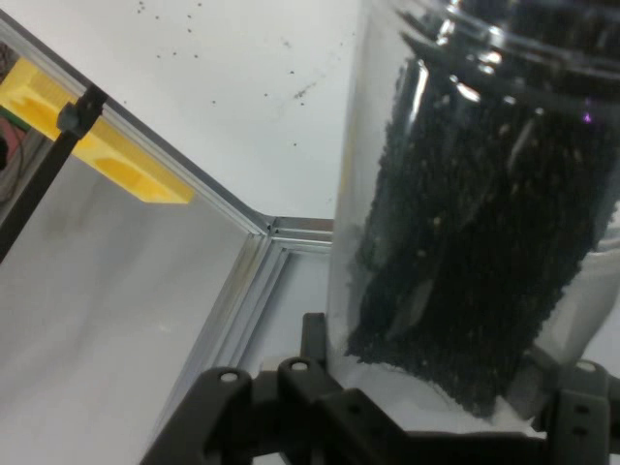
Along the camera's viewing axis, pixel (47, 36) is 59.4cm out.
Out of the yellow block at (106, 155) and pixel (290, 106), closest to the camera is pixel (290, 106).
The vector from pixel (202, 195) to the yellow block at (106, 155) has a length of 16.0cm.
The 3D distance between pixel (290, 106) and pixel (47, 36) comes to 26.9cm.
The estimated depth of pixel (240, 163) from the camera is 68.7cm.
